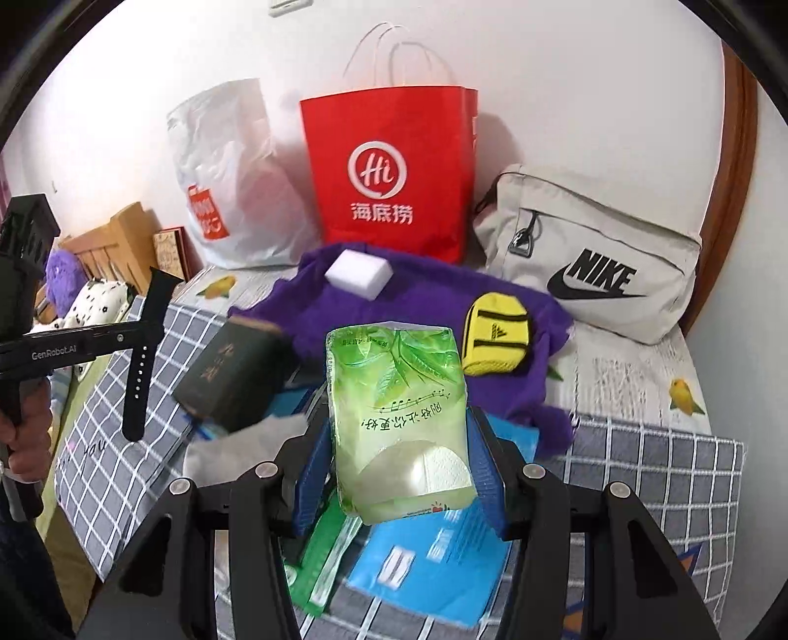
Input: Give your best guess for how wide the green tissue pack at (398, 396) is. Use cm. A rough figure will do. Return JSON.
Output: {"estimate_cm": 5}
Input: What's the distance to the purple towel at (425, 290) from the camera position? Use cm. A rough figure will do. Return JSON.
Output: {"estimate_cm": 41}
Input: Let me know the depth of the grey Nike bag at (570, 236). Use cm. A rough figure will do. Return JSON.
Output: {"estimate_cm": 32}
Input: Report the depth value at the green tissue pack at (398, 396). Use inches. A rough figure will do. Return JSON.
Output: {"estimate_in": 4}
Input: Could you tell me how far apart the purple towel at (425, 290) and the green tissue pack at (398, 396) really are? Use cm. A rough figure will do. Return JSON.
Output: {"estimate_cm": 32}
